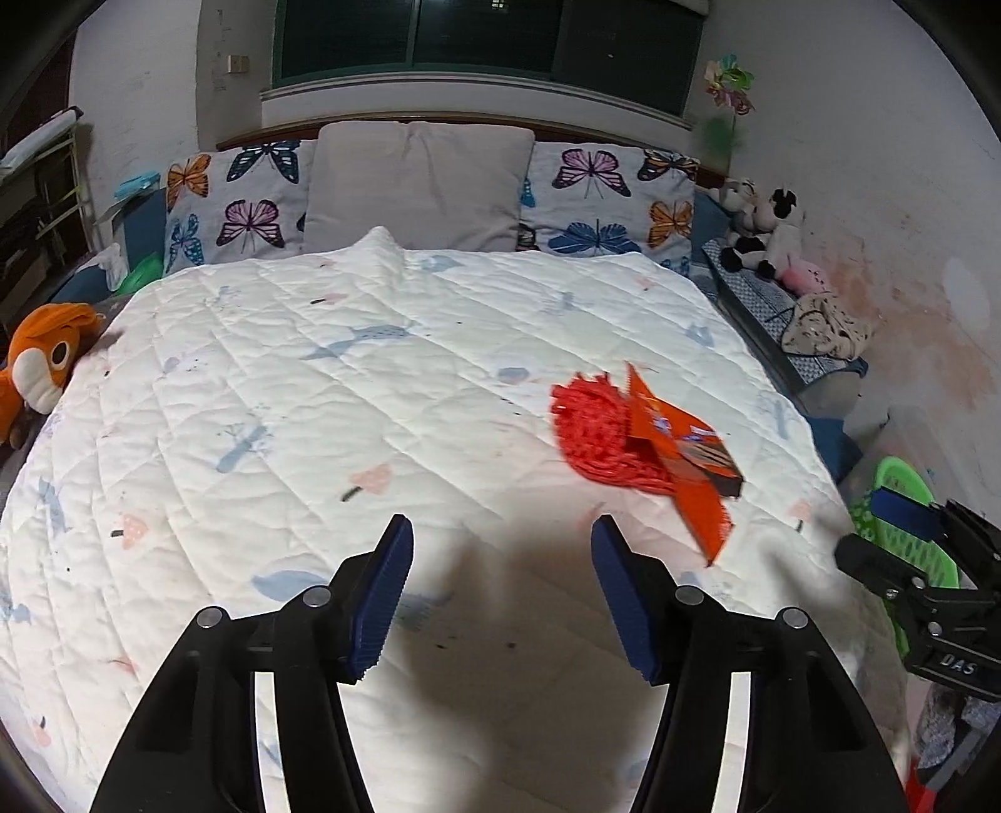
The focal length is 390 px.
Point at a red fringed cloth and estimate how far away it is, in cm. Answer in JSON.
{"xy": [595, 432], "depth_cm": 20.1}
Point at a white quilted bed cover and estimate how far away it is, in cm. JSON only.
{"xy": [388, 399], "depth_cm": 25.1}
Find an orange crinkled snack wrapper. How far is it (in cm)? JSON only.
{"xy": [685, 459], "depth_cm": 18.4}
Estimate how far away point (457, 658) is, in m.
0.152
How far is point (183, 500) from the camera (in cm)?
18.0
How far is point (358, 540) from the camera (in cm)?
18.5
